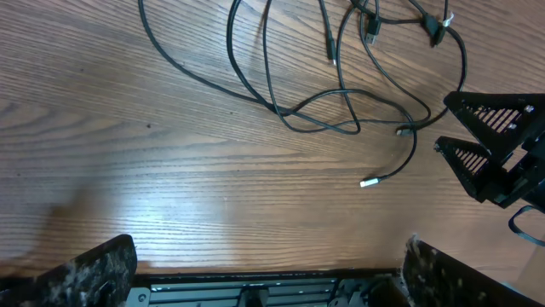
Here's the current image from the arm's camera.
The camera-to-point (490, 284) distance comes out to 0.06 m.
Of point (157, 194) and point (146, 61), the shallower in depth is point (146, 61).
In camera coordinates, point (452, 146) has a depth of 0.35 m.
